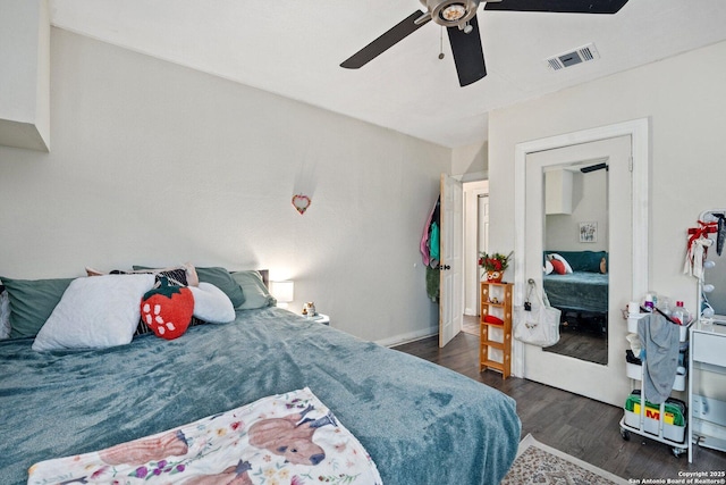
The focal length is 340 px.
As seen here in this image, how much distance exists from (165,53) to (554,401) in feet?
12.9

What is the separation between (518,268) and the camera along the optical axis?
3145mm

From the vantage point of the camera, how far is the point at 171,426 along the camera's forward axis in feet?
3.17

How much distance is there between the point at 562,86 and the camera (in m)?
2.85

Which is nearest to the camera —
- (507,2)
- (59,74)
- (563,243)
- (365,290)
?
(507,2)

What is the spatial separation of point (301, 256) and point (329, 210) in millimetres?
567

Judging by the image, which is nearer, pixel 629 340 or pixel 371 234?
pixel 629 340

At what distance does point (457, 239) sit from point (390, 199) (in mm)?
1092

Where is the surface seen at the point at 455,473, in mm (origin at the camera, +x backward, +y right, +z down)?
(-984, 268, 669)

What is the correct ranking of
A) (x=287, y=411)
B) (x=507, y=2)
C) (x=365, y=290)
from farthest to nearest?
(x=365, y=290) > (x=507, y=2) > (x=287, y=411)

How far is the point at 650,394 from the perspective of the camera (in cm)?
210

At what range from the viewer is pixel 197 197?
269 cm

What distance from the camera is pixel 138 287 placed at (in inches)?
73.1

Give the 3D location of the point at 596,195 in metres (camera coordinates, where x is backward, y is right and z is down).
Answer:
(-2.73, 1.88, -0.37)

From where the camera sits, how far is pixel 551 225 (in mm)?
2969

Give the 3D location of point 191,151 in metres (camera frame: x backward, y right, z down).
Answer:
(-2.66, -1.35, -0.71)

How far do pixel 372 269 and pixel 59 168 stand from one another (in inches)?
109

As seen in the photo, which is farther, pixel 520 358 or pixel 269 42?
pixel 520 358

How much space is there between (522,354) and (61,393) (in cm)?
320

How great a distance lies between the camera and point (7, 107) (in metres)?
1.61

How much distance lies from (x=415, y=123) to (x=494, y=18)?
1749 millimetres

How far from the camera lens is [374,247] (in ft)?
12.8

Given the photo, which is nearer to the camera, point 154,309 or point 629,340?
point 154,309
